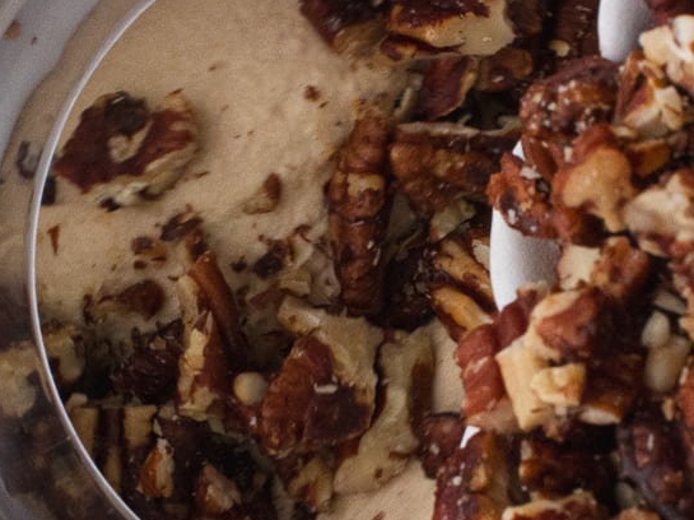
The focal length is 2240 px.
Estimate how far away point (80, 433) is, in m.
0.325
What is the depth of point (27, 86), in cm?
32.6
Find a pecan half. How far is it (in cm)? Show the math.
Position in the image: (359, 212)
Opposite edges: (355, 314), (366, 103)
Span in pixels = sqrt((366 - 355)^2 + (314 - 103)^2) = 211 px
Real span: about 3.0 cm
Distance from the camera = focal length * real span / span in pixels = 2240 * 3.0 / 211 = 31.8 cm
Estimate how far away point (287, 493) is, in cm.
32.5
